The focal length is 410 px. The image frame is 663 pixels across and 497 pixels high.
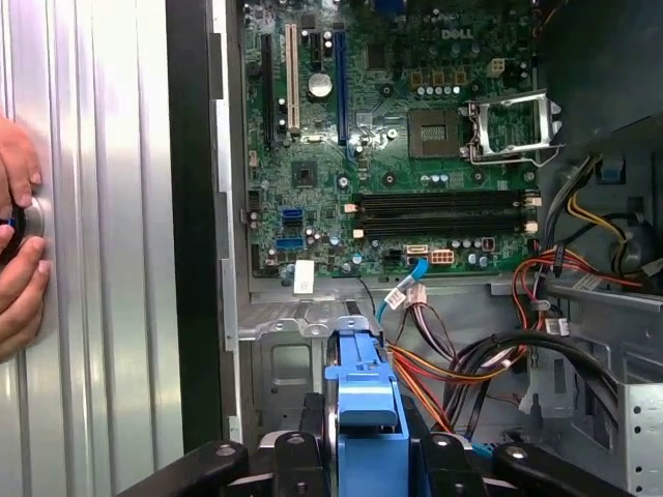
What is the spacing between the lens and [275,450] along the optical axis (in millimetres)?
104

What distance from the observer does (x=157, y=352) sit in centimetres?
36.6

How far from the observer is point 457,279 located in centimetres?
35.6

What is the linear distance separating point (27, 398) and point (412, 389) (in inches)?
13.43

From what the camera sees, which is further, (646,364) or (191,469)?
(646,364)

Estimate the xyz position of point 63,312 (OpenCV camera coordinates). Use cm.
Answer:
(-24.1, 5.2, 36.4)

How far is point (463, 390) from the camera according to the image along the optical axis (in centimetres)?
30.5

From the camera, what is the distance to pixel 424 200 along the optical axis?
34.1cm

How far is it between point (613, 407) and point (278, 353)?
246mm

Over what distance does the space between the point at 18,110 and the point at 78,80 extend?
5.9 centimetres

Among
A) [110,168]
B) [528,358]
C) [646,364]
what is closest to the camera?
[646,364]

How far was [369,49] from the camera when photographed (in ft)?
1.126

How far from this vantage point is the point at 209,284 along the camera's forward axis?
0.625ft

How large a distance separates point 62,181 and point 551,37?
1.422ft

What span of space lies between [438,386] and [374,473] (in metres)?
0.277

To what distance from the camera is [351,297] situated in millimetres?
357

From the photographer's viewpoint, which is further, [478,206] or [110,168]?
[110,168]

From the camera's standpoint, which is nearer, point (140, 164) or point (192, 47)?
point (192, 47)

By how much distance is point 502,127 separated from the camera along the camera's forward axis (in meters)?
0.344

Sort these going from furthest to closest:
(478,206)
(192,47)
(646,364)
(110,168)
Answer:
(110,168), (478,206), (646,364), (192,47)

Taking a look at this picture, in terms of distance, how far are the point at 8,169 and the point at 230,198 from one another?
0.253 meters

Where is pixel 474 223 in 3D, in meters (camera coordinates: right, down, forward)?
(0.119, -0.026, 0.340)

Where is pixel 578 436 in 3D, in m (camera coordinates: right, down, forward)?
(0.184, 0.136, 0.302)
